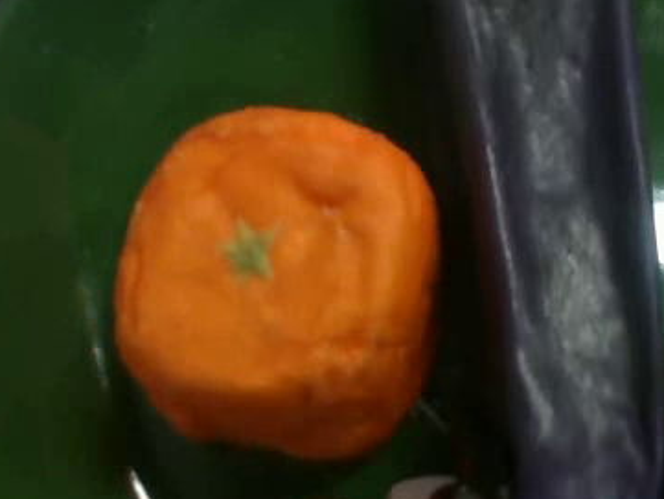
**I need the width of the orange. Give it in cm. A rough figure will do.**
6 cm

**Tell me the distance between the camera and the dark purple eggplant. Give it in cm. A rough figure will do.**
19 cm

